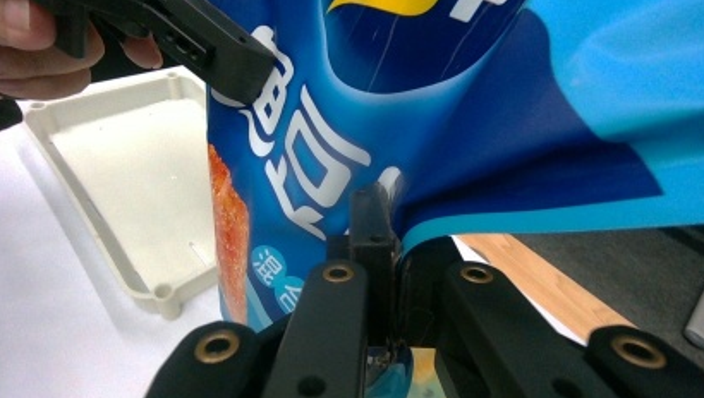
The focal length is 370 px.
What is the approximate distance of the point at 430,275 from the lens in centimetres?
7.9

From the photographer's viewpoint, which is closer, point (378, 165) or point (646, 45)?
point (646, 45)

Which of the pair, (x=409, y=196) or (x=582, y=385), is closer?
(x=582, y=385)

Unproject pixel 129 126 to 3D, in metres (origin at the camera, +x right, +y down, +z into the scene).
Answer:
(-0.294, -0.096, 0.487)

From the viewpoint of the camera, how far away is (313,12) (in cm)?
11.8

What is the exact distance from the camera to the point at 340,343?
5.3cm

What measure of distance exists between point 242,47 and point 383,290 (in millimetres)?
96

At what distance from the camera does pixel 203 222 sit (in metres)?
0.399

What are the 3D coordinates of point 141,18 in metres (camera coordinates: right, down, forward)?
(-0.070, -0.060, 0.122)

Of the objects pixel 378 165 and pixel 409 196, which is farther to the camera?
pixel 378 165

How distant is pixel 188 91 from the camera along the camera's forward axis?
542 mm

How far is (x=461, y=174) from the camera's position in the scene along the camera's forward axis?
0.243ft

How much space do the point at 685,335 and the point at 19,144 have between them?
1684 millimetres

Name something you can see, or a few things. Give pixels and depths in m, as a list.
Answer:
- tray (121, 180): 0.421 m

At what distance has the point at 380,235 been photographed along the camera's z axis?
0.253 ft

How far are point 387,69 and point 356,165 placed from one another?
31 mm

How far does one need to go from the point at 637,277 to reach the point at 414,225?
5.325 ft

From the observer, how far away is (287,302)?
0.457 feet
